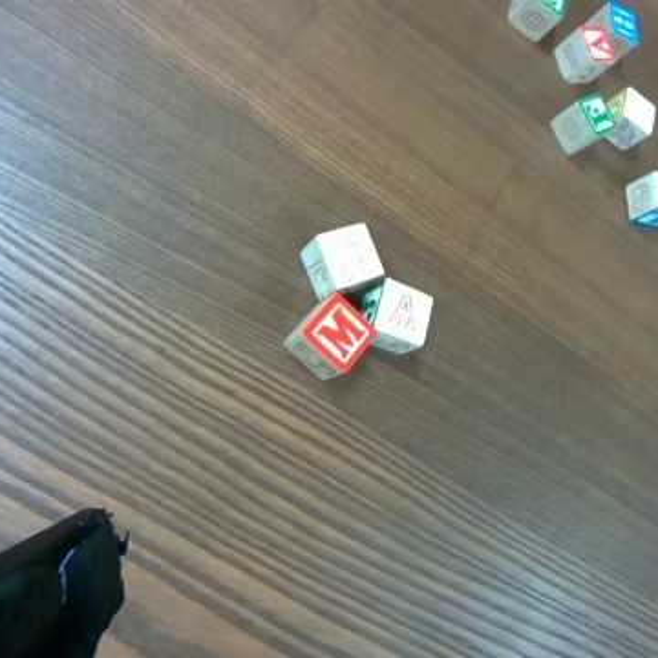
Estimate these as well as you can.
side shift to align with the animal cube at pixel 342,264 ... left: 3.4 cm
tool tip to the animal cube at pixel 342,264 along axis ... 21.5 cm
